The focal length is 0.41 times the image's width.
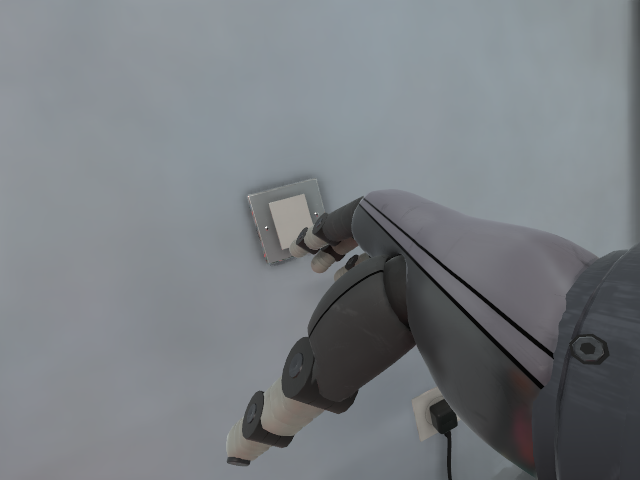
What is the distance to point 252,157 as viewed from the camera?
0.317m

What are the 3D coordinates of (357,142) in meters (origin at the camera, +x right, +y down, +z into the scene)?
(0.048, -0.124, 0.352)

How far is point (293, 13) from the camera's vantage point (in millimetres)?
310

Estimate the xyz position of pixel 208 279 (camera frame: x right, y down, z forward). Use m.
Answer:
(-0.130, 0.046, 0.321)

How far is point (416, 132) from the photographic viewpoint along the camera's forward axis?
0.374 m

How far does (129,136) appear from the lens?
0.920 feet

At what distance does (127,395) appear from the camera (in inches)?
12.26

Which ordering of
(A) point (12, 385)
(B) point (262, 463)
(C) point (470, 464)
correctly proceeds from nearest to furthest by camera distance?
1. (A) point (12, 385)
2. (B) point (262, 463)
3. (C) point (470, 464)

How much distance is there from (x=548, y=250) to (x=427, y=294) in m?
0.024

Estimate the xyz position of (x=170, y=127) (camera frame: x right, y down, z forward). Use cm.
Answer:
(-15.7, -11.8, 29.0)

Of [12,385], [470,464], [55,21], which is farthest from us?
[470,464]

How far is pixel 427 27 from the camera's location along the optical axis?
1.178ft

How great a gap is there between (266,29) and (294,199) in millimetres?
188

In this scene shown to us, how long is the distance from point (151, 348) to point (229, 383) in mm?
101

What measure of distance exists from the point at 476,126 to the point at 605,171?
301mm

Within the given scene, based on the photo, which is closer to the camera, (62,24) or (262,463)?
(62,24)

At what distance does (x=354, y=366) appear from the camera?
0.263 feet

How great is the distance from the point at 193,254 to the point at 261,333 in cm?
12.8

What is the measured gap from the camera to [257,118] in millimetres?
313

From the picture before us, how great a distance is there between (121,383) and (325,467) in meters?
0.301

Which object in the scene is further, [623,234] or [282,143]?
[623,234]

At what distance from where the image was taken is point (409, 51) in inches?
14.02
